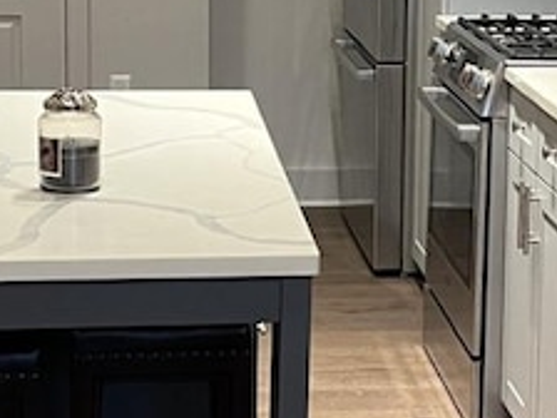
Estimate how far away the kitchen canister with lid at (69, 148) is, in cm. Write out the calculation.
Opposite edges: (69, 89), (69, 195)
Physical size: about 16.1 cm
Size in the image = 195 - 89 = 106 px
Focal length: about 1940 px
Distance = focal length * physical size / size in the image = 1940 * 16.1 / 106 = 294.7 cm
